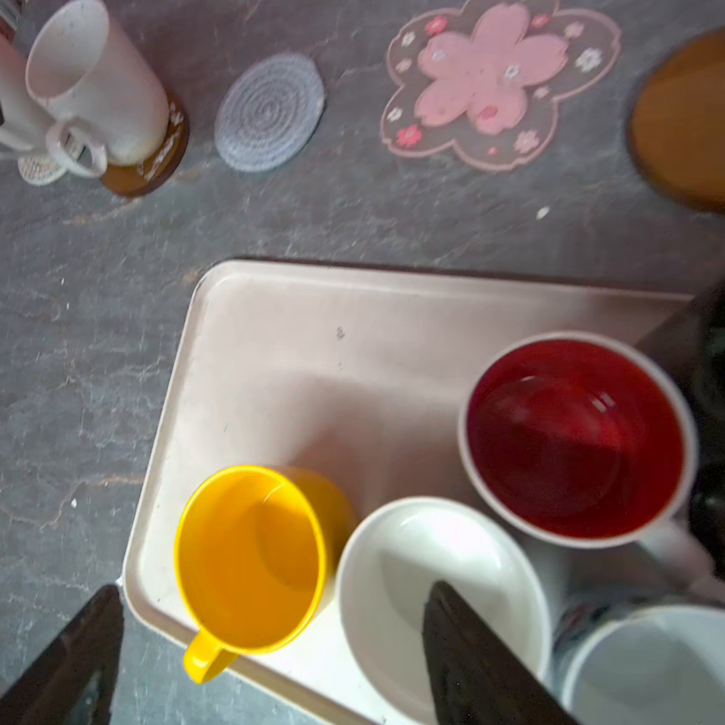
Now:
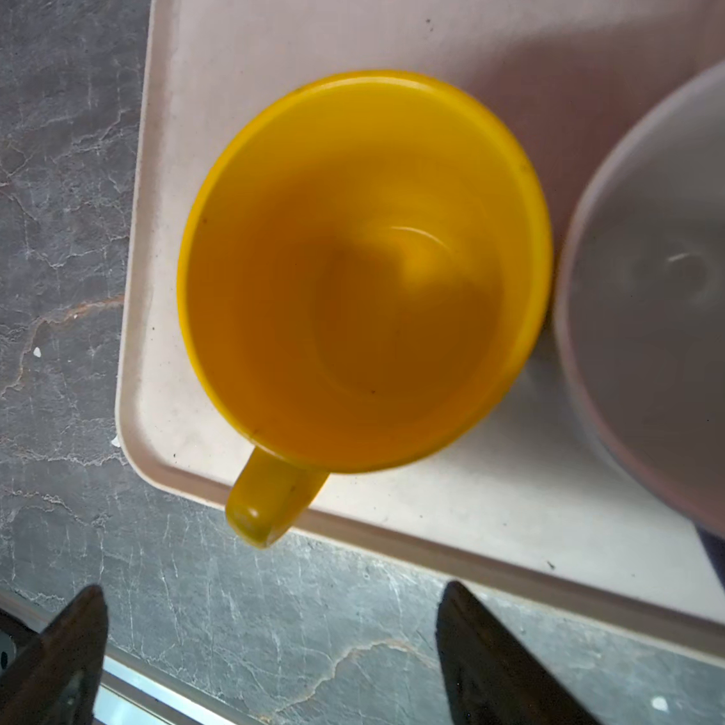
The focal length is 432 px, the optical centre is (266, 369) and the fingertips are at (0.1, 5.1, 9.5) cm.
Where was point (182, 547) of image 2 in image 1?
[153, 671]
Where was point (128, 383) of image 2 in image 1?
[135, 542]
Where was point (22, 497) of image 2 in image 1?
[41, 612]
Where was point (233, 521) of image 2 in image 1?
[187, 667]
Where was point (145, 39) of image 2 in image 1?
[182, 320]
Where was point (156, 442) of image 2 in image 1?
[147, 588]
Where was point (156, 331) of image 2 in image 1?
[159, 508]
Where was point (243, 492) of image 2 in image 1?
[194, 651]
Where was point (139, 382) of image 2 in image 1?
[142, 543]
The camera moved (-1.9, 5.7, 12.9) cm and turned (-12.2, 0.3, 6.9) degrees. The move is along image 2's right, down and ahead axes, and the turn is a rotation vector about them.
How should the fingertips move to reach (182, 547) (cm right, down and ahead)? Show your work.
Match in image 1: (153, 671)
Lens distortion: small, but non-square pixels can throw off triangulation
Depth by eye ≈ 23.1 cm
Right of the camera ≈ -4.5 cm
Down from the camera ≈ 8.9 cm
From the fingertips = (right, down, depth) - fingertips = (-4.5, 8.9, 23.1) - (0.1, 5.1, 9.5) = (-4.6, 3.8, 13.6) cm
Between the fingers? no
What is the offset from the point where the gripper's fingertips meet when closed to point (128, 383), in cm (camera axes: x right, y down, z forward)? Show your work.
Match in image 1: (135, 542)
Lens distortion: small, but non-square pixels can throw off triangulation
Depth by eye ≈ 23.3 cm
Right of the camera = (x - centre x) · depth / focal length = (128 - 266) · 23.3 / 432 = -7.4 cm
Down from the camera = (y - centre y) · depth / focal length = (383 - 369) · 23.3 / 432 = 0.8 cm
From the fingertips = (right, down, depth) - fingertips = (-7.4, 0.8, 23.3) - (0.1, 5.1, 9.5) = (-7.5, -4.3, 13.8) cm
Between the fingers? no
